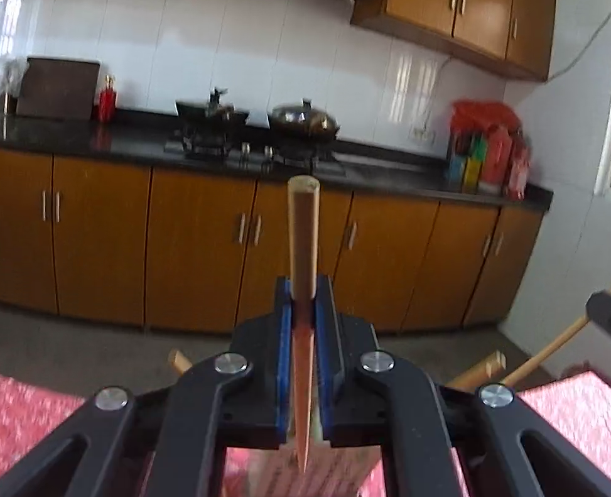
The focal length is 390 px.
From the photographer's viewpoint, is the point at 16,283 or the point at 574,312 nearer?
the point at 16,283

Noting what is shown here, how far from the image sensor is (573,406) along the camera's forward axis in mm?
566

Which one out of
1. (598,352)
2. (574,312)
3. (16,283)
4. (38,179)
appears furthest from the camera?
(574,312)

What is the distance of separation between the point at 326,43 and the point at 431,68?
0.625 m

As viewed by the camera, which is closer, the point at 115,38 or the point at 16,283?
the point at 16,283

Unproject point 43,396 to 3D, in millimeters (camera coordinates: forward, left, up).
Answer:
(390, 334, -205)

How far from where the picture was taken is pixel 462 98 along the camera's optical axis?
1996 mm

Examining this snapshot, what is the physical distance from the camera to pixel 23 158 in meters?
1.066

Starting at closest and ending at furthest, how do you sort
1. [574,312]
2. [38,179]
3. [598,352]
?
1. [38,179]
2. [598,352]
3. [574,312]

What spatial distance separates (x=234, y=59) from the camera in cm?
162.5

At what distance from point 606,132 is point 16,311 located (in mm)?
2807

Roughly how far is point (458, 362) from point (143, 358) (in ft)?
4.612

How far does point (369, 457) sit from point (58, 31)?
6.562 feet

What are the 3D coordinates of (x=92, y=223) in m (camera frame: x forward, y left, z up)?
(1.232, 0.760, 0.067)

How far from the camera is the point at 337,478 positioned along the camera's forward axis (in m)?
0.345

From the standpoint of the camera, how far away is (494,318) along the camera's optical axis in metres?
1.970

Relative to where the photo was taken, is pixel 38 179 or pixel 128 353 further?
pixel 128 353

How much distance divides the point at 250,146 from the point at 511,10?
4.925ft

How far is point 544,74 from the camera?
5.516 ft

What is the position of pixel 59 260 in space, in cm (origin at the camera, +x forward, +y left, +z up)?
(125.0, 92.6, -7.5)

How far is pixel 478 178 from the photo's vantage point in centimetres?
191.0

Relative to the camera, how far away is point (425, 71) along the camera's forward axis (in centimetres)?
188.2

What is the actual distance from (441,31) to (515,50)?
0.500m
